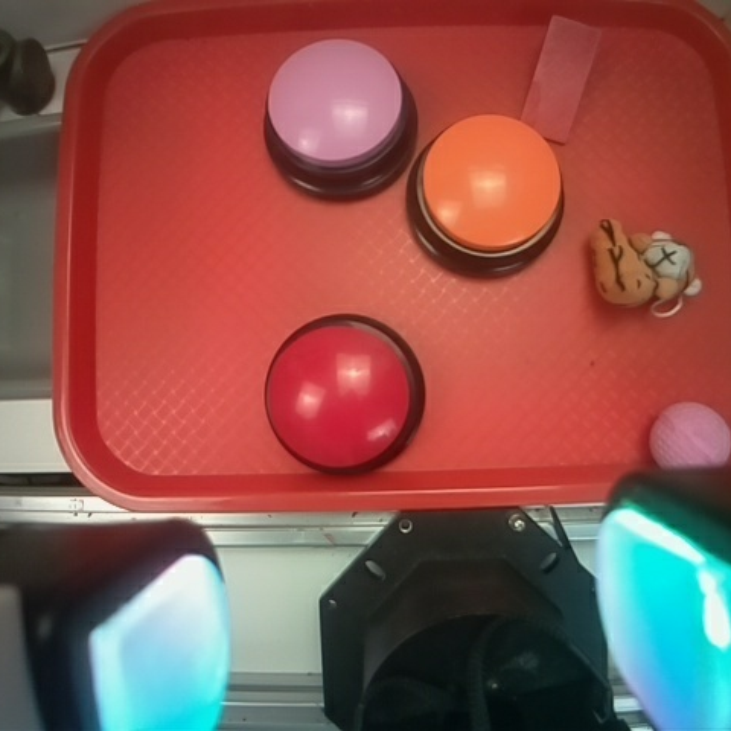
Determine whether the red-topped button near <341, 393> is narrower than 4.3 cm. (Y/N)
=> N
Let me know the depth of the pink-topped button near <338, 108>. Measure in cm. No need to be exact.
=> Approx. 26 cm
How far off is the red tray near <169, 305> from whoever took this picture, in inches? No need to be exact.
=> Approx. 11 in
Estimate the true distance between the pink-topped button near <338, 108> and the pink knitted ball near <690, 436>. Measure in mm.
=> Approx. 248 mm
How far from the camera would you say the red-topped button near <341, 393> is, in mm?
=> Approx. 249 mm
